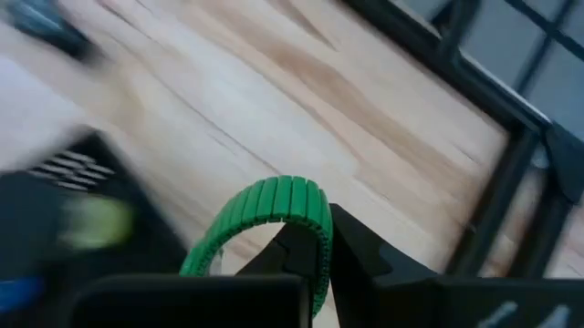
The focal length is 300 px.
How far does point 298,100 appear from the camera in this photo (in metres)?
0.267

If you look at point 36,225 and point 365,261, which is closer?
point 365,261

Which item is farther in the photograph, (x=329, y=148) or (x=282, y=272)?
(x=329, y=148)

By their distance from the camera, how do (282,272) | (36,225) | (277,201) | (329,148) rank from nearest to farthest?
1. (282,272)
2. (277,201)
3. (36,225)
4. (329,148)

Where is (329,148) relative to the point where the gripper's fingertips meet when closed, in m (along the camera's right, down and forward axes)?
(0.023, -0.033, 0.154)

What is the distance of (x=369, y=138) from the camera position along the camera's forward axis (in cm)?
27.2

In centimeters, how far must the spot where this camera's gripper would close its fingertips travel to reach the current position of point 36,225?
13.3

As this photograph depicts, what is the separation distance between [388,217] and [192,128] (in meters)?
0.185

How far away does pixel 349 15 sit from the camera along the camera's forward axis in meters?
0.292

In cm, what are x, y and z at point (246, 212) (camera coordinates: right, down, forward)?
(-1.3, 1.3, 8.3)

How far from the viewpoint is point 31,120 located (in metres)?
0.224

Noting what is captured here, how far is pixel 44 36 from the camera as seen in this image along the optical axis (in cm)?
22.4

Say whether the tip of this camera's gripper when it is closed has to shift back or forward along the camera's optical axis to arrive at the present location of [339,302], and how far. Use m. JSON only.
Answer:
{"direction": "back", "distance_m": 0.027}

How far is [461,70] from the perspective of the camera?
281 mm

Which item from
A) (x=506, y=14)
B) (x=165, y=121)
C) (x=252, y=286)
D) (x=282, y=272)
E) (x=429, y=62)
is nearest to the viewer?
(x=252, y=286)

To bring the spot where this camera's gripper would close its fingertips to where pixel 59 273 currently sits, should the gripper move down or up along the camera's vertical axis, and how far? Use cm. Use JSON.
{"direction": "down", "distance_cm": 5.8}

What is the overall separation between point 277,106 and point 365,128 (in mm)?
83

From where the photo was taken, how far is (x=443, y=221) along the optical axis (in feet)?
0.888

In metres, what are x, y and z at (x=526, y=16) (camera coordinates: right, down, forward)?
(0.262, -0.166, 0.330)

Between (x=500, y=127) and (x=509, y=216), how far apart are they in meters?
0.093

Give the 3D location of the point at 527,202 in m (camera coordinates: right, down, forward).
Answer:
(0.222, 0.036, 0.277)

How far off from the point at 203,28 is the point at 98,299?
0.271 metres

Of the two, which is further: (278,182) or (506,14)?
(506,14)

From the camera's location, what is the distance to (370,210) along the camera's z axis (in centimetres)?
26.0

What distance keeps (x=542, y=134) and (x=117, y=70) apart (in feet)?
1.290

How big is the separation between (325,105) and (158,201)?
0.534ft

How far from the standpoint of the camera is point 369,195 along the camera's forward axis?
26.2 cm
